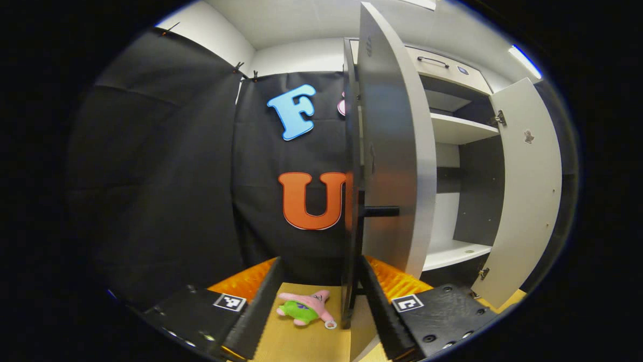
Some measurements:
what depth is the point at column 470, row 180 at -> Looks like 499 mm.
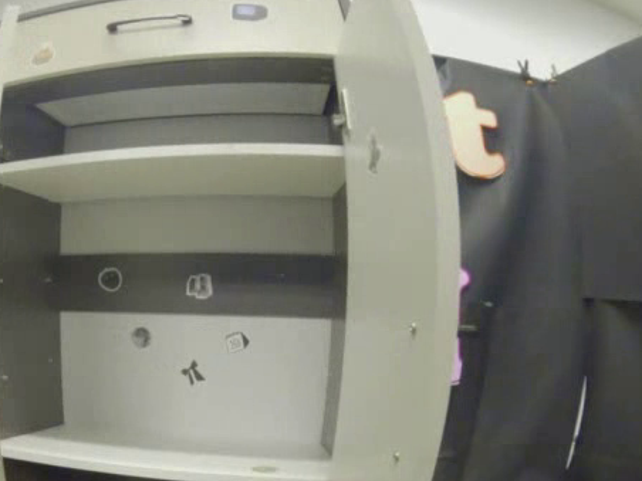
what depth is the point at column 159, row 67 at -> Looks like 567 mm.
